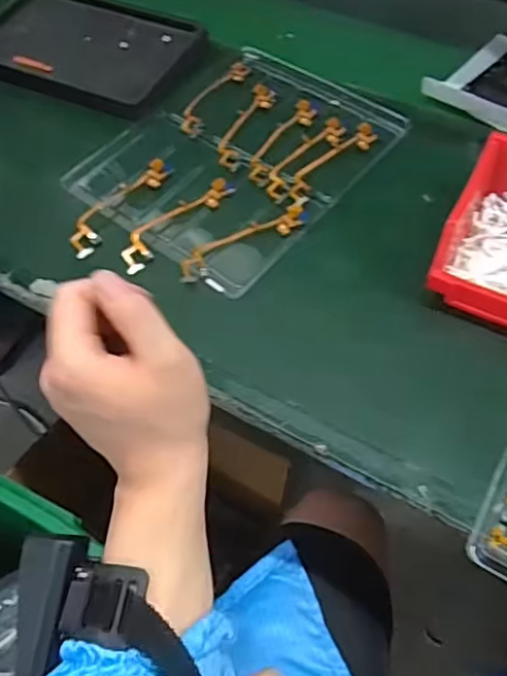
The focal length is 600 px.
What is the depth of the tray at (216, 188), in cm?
59.1
